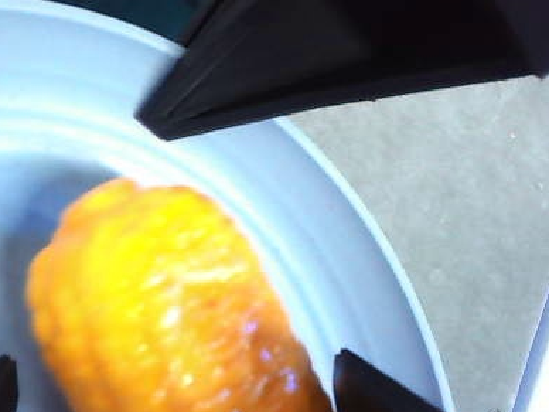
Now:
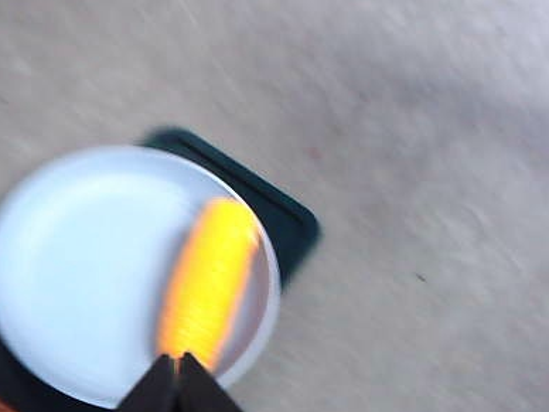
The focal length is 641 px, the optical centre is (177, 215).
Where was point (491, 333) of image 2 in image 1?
[463, 181]
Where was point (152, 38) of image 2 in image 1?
out of view
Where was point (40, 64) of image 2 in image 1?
out of view
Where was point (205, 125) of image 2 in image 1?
out of view
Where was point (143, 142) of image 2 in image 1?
out of view
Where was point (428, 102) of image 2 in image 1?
out of view
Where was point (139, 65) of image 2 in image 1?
out of view
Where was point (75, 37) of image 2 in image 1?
out of view
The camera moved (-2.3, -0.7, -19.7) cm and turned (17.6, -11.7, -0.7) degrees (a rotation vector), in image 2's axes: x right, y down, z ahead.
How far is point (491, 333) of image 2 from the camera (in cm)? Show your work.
Same point in image 1: (463, 181)
Lens distortion: small
With the camera's turn undone = (463, 181) rotated by (-17.6, 11.7, 0.7) degrees = (652, 396)
Parallax in x = 652 - 491 = 161 px
Pixels from centre = 652 - 177 = 475 px
Depth = (focal length · move right - pixels from centre · move ahead) / parallax = (641 · (-2.3) - 475 · (-19.7)) / 161 = (-1474.3 - (-9357.5)) / 161 = 7883.2 / 161 = 49.0 cm
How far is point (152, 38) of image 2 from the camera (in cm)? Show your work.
Same point in image 1: out of view, so can't triangulate
Estimated depth ≈ 62.7 cm
